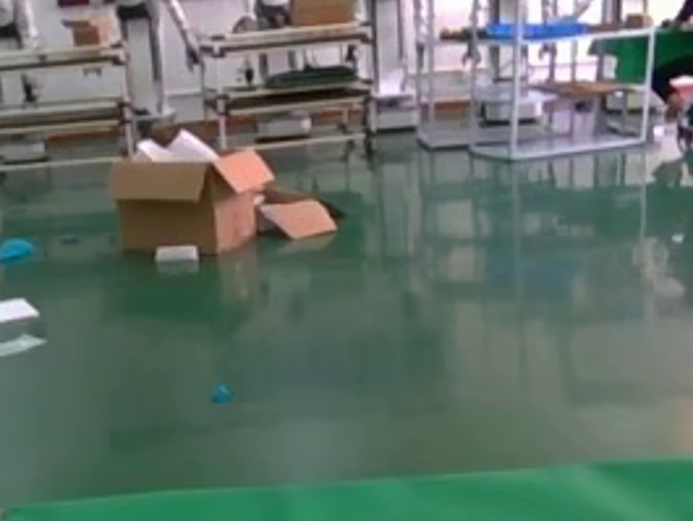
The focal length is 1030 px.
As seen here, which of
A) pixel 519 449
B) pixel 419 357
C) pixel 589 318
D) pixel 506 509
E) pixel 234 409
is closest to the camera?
pixel 506 509

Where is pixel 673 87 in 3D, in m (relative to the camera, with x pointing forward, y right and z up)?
(6.335, 1.867, 0.991)

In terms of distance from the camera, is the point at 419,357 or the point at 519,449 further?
the point at 419,357

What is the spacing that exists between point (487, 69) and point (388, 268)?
3.03m

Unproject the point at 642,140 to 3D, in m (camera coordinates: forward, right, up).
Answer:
(6.734, 1.803, 0.735)

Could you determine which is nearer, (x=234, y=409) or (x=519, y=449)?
(x=519, y=449)

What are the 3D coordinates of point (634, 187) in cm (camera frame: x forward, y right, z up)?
(575.3, 150.5, 38.0)

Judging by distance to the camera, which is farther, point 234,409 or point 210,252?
point 210,252

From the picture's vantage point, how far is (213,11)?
7.09 meters

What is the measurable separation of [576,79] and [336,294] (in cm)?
335.1

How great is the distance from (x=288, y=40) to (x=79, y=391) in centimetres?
406.1

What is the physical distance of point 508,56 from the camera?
22.726 feet

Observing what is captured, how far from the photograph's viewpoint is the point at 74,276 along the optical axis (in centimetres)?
433.6

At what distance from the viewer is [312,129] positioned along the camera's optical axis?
716.0 centimetres

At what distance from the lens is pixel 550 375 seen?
3203 millimetres

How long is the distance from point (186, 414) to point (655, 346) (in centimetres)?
154.7

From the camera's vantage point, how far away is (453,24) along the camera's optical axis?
713.1cm

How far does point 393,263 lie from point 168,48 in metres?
3.27

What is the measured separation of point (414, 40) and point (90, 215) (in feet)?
9.39

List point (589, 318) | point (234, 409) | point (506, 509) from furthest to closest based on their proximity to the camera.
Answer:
point (589, 318) > point (234, 409) > point (506, 509)

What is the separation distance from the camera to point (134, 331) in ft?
11.87

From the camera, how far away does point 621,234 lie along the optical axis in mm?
4827

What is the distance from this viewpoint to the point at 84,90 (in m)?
6.75
